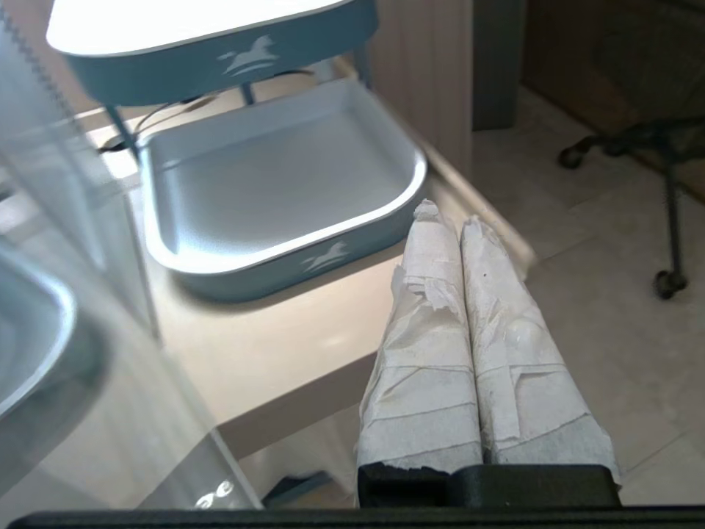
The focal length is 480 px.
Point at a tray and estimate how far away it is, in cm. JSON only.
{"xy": [283, 181], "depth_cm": 69.3}
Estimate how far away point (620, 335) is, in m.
1.567
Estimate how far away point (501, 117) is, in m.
2.351
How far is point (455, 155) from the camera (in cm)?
131.4
